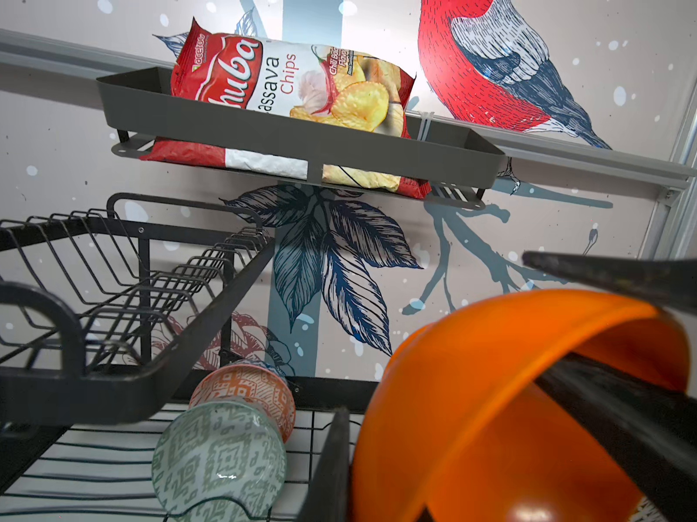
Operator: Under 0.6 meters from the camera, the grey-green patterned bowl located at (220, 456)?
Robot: yes
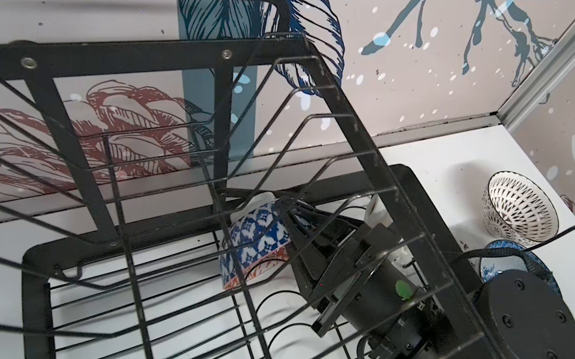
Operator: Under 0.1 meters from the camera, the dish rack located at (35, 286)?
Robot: no
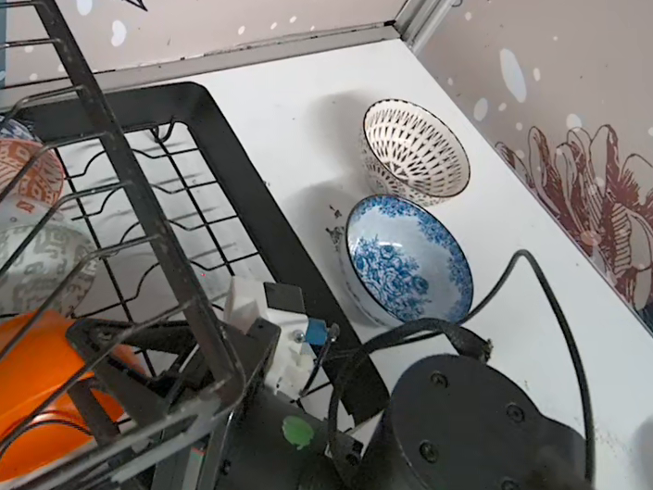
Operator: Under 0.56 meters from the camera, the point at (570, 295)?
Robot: no
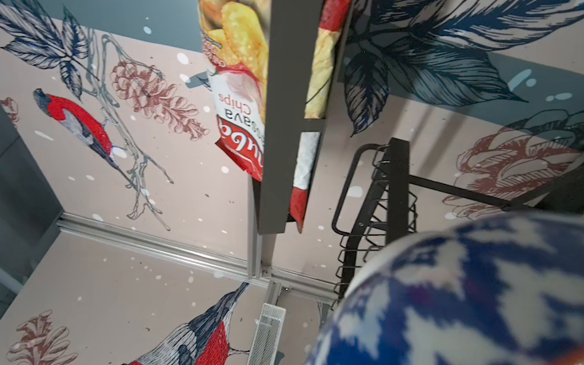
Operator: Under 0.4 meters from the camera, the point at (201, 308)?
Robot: no
